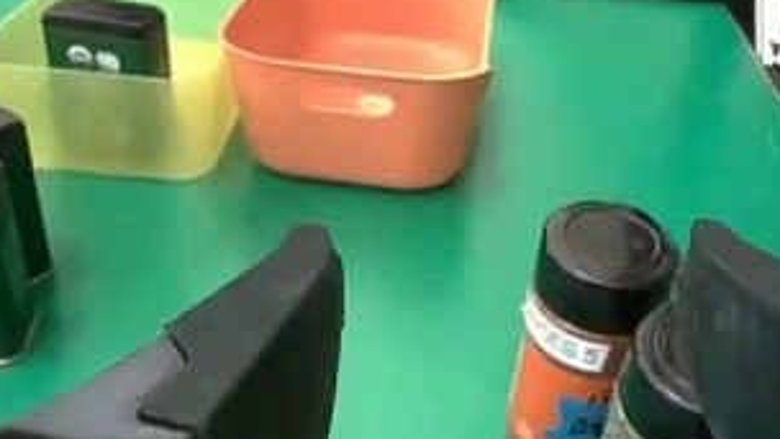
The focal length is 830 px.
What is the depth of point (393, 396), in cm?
34.6
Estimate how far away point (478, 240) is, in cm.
44.0
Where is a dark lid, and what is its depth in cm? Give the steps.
Location: (609, 255)
Opposite edges: (596, 332), (617, 205)
Apparent size = sqrt((617 - 596)^2 + (332 - 205)^2) = 129 px
Physical size: about 4.4 cm
Depth = focal length * physical size / apparent size = 830 * 4.4 / 129 = 28.3 cm
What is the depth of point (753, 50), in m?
0.684
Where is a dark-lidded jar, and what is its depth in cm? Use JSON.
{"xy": [655, 419], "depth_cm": 22.1}
